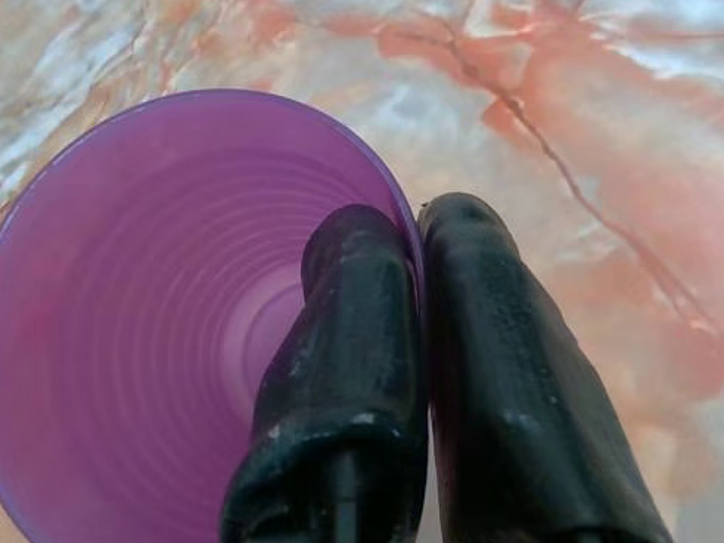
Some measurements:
Between the spot at pixel (390, 77) and the purple cup at (139, 366), how far is it, in centimetres? Round it. 16 cm
Straight-line distance, the spot at pixel (319, 28) to the spot at pixel (721, 130), in centimetres? Round it. 18 cm
Give an estimate of the distance between the spot at pixel (264, 68) and the spot at pixel (516, 99). [centimetres] Round it. 13 cm
Tell me the distance from the viewpoint to the purple cup at (139, 366). [centimetres] Round it. 13 cm
I need the actual distance from the spot at pixel (431, 176) to the spot at pixel (42, 357), not the on-screen one. [centimetres] Round it. 14 cm
Checking: how far is the spot at pixel (516, 99) from my camera right now, in centimetres? Round it. 21 cm
How much more distant than the spot at pixel (721, 130) is the spot at pixel (390, 77), in centimetres? Round it. 7 cm
